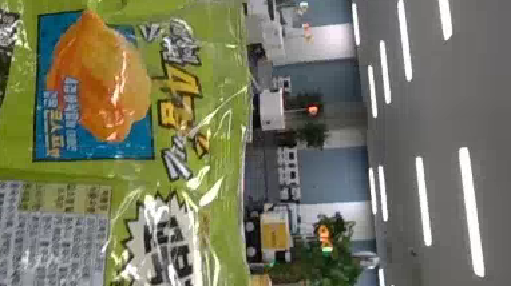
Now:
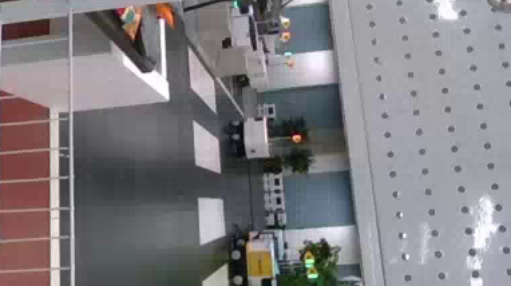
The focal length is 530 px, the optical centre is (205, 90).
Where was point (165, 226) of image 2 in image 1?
hidden
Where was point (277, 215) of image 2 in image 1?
[291, 190]
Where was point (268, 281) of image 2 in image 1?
[282, 253]
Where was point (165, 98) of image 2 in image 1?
hidden
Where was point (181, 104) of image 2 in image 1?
hidden
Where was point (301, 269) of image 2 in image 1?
[315, 242]
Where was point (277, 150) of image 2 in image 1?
[292, 123]
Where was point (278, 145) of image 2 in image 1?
[293, 118]
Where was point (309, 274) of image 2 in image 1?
[324, 248]
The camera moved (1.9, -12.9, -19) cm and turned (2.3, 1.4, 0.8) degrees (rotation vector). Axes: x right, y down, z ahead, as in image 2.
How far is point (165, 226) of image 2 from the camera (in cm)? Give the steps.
In image 1: hidden, so can't triangulate
Estimated depth ≈ 447.7 cm
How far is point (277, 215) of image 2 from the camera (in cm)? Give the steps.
In image 1: (291, 190)
Lens distortion: small
With the camera's turn undone = (291, 190) rotated by (-2.3, -1.4, -0.8) degrees = (280, 211)
Disparity in y = 211 − 215 = -4 px, too small to triangulate
Estimated depth ≈ 804.8 cm
